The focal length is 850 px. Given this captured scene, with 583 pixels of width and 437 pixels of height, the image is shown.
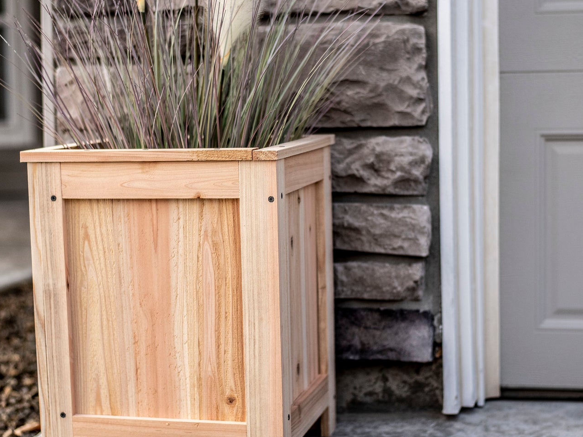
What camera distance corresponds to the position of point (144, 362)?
1.79 metres

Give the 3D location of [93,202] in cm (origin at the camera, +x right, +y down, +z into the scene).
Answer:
(-41, -3, 178)

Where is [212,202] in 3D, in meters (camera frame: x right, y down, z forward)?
(-0.16, -0.03, 1.73)

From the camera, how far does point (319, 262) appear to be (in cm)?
209

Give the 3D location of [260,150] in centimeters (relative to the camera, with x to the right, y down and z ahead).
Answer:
(-6, -13, 167)

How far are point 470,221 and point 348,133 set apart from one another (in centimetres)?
39

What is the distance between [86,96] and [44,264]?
37cm

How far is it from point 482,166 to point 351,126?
0.37 metres

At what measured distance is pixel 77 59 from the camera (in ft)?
6.09

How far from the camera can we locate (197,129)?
182cm

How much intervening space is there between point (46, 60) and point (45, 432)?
1029mm

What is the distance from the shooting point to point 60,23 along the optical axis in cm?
218

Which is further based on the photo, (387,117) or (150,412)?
(387,117)

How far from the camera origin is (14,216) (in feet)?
19.2

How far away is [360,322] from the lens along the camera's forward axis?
2.27 meters

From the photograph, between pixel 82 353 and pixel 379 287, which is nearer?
pixel 82 353

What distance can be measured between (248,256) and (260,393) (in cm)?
28

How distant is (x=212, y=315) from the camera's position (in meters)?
1.75

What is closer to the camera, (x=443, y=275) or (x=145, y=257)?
(x=145, y=257)

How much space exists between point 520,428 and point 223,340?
0.87 m

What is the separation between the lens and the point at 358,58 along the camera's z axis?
220cm
